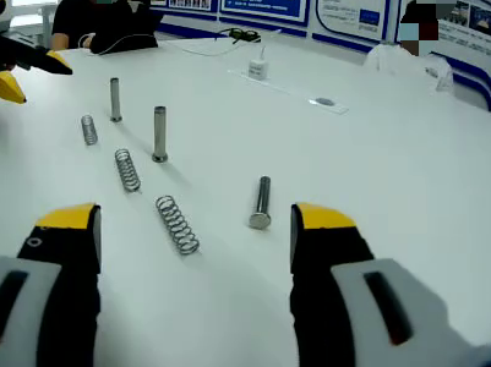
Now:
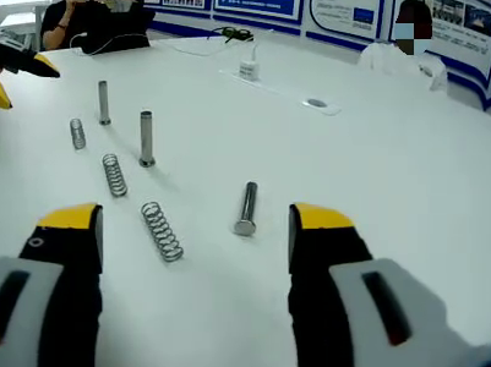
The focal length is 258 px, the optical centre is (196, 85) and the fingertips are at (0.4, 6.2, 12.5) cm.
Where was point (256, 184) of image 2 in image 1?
[269, 179]
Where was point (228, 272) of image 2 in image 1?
[242, 265]
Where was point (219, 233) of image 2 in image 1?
[231, 227]
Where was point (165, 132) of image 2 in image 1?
[177, 129]
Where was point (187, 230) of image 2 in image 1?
[201, 224]
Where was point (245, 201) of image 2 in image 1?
[259, 194]
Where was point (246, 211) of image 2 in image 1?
[261, 204]
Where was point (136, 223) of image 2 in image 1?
[150, 217]
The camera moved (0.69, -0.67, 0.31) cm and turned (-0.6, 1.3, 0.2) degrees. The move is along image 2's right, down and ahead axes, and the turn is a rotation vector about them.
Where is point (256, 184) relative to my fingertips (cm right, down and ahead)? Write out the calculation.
Match in image 1: (269, 179)
Lens distortion: small
With the camera's turn undone = (269, 179) rotated by (0.6, -1.3, -0.2) degrees = (263, 175)
Parallax in y = 175 - 184 = -9 px, too small to triangulate
Depth by eye ≈ 21.9 cm
Right of the camera ≈ 5.5 cm
Down from the camera ≈ 9.1 cm
Offset = (right, down, depth) - fingertips = (5.5, 9.1, 21.9) - (0.4, 6.2, 12.5) = (5.1, 2.9, 9.4) cm
Between the fingers? no
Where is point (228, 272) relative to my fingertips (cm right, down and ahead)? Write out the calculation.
Match in image 1: (242, 265)
Lens distortion: too large to triangulate
Depth by eye ≈ 14.0 cm
Right of the camera ≈ 2.1 cm
Down from the camera ≈ 12.6 cm
Offset = (right, down, depth) - fingertips = (2.1, 12.6, 14.0) - (0.4, 6.2, 12.5) = (1.7, 6.4, 1.5) cm
Between the fingers? no
